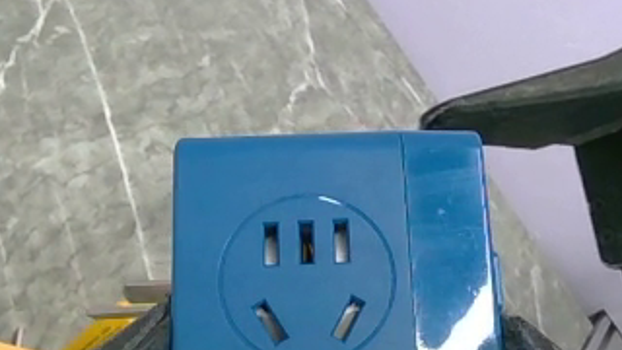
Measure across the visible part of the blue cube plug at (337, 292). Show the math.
Actual size ≈ 5.7 cm
Edge pixels: (173, 299), (498, 287)
Apparent size = √((498 − 173)² + (299 − 287)²) = 325 px
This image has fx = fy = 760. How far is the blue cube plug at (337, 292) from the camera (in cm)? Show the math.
Distance from the camera = focal length × actual size / apparent size = 760 × 5.7 / 325 = 13.3 cm
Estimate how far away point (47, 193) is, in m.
0.367
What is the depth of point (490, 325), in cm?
13.4
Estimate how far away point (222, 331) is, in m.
0.131
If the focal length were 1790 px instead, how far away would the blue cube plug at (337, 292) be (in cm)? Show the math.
Distance from the camera = focal length × actual size / apparent size = 1790 × 5.7 / 325 = 31.4 cm
